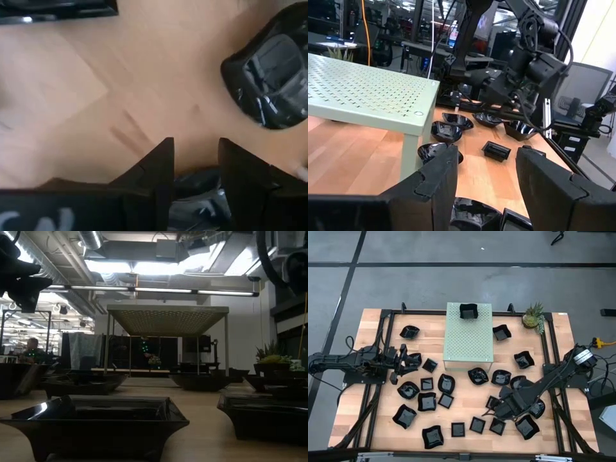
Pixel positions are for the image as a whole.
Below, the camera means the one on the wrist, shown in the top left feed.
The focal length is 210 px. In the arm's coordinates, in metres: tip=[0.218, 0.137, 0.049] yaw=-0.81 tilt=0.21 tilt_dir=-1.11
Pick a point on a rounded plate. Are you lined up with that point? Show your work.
Rounded plate: at (288, 64)
Going straight down, the gripper lands at: (178, 109)
Error right in the picture ≈ 0.067 m
Error up in the picture ≈ 0.037 m
Picture right, in the arm's axes = (cos(yaw), sin(yaw)) = (cos(-0.81), sin(-0.81)) = (0.689, -0.724)
Picture up, in the arm's axes = (-sin(yaw), cos(yaw)) = (0.724, 0.689)
Move = error right × picture right + error up × picture up = 0.067 × (0.689, -0.724) + 0.037 × (0.724, 0.689) = (0.073, -0.023) m
Target = tip + move = (0.218, 0.137) + (0.073, -0.023) = (0.291, 0.114) m
Distance to move = √(0.073² + (-0.023)²) = 0.077 m
Lined up (within 0.02 m)? 0.077 ≥ 0.02, so no
